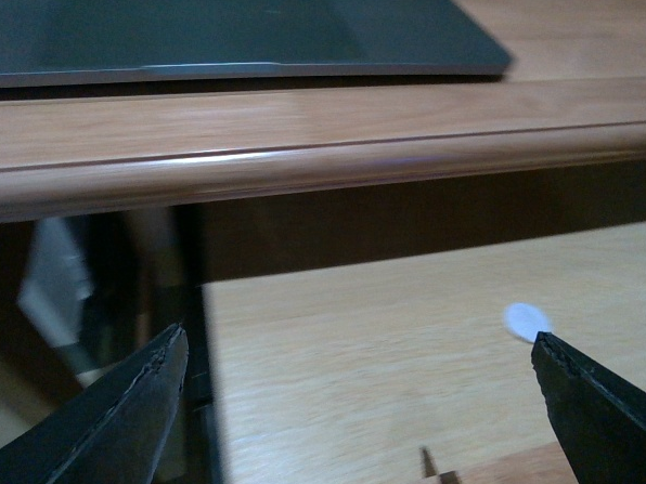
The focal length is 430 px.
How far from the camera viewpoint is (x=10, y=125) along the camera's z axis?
0.168m

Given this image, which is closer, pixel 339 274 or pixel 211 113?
pixel 211 113

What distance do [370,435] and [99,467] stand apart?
13.5 centimetres

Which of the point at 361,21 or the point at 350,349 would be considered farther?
the point at 361,21

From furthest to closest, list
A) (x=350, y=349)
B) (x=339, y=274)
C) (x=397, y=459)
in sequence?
(x=339, y=274) > (x=350, y=349) > (x=397, y=459)

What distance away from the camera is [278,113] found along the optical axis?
0.195 metres

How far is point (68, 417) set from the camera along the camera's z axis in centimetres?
6.8

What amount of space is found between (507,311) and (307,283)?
10.9 cm

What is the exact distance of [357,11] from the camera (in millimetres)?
260

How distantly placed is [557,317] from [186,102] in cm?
21.8

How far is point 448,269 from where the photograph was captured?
24.9 centimetres

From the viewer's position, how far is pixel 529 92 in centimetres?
23.9

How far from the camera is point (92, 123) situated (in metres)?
0.174

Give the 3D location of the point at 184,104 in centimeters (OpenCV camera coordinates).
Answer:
(-6.1, -6.0, 19.0)

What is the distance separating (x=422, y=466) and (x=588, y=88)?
0.225 metres

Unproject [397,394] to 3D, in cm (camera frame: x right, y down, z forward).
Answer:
(3.4, 7.0, 19.5)

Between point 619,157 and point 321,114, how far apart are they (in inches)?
6.59

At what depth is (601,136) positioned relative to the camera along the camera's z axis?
22.3 cm

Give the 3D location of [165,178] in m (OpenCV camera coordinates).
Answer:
(-0.061, -0.025, 0.168)

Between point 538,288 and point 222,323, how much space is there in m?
0.176

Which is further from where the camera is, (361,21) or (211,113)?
(361,21)

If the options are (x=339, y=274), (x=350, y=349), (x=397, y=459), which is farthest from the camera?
(x=339, y=274)

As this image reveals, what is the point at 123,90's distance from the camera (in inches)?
7.53
